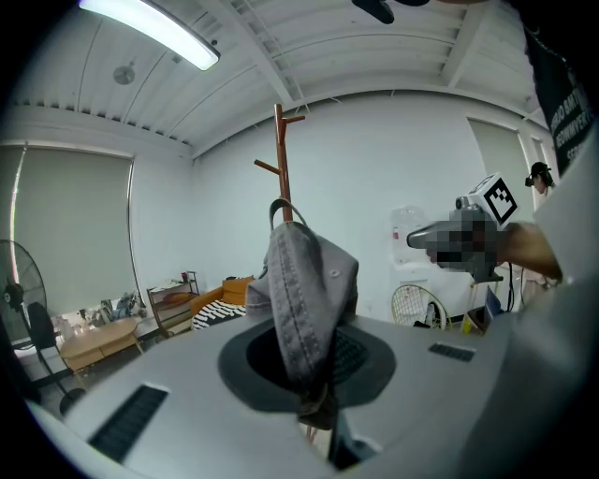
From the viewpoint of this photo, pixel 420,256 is 1.0 metres away.
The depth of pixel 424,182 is 1.1 metres.
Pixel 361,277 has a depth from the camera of 1.4 metres.
